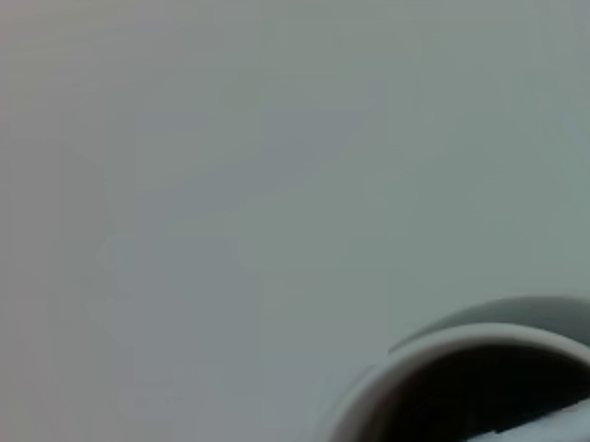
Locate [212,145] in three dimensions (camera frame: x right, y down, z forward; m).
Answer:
(-0.021, -0.019, 0.309)

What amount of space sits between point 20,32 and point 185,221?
72 millimetres

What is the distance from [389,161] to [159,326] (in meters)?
0.074

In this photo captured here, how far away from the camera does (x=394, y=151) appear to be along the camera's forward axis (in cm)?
29.0

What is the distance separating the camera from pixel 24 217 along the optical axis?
1.080 ft

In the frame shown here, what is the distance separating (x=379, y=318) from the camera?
0.947ft

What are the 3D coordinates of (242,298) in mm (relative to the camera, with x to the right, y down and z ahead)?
(-13, 19, 303)

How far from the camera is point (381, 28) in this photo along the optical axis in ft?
0.966

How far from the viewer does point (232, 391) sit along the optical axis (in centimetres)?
30.3

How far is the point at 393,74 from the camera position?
29.2 cm

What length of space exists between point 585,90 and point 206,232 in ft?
0.331

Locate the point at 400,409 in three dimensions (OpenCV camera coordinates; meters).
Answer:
(0.023, 0.041, 0.263)

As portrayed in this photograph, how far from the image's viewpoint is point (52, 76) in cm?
32.8

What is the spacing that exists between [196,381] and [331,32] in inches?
3.70

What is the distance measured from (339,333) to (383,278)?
1.7cm

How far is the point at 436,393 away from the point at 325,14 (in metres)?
0.100

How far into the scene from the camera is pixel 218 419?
0.998ft

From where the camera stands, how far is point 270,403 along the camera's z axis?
0.299 m
